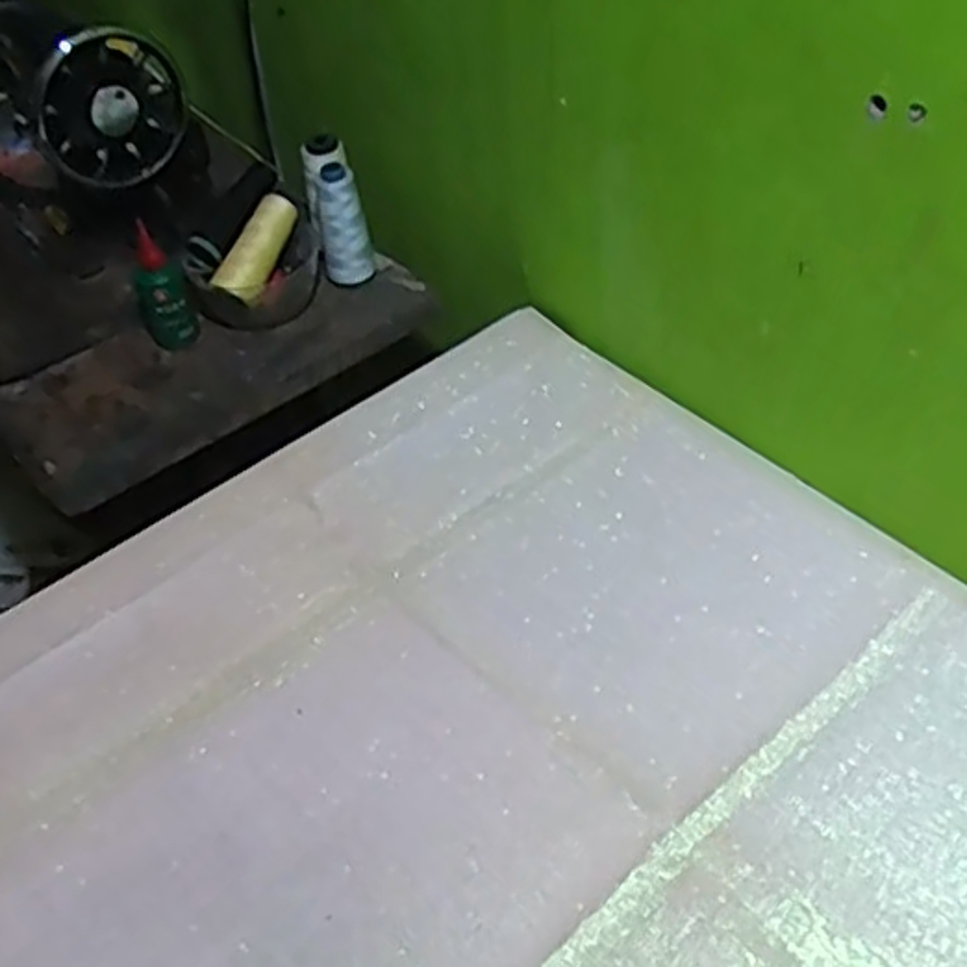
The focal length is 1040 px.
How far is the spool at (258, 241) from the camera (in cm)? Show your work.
Opposite edges: (291, 201), (230, 295)
Actual size ≈ 10.2 cm
Size in the image = sqrt((291 - 230)^2 + (295 - 201)^2) = 112 px
Distance from the camera = focal length * actual size / size in the image = 1040 * 10.2 / 112 = 94.7 cm
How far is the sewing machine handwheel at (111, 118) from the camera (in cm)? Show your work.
Opposite edges: (111, 26), (111, 191)
Actual size ≈ 14.6 cm
Size in the image = 191 - 26 = 165 px
Distance from the camera = focal length * actual size / size in the image = 1040 * 14.6 / 165 = 92.0 cm
